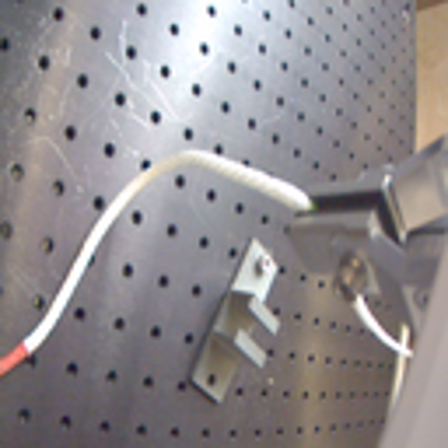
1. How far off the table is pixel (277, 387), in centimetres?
0.0
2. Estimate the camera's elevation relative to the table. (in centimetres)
21.2
